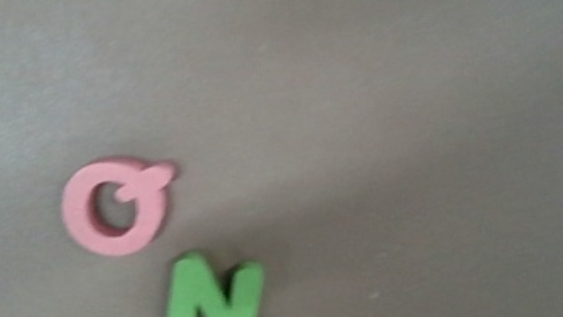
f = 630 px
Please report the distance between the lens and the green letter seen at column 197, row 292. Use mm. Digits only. 211
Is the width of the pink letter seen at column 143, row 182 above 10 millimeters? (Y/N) Y
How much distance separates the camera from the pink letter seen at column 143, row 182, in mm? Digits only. 203
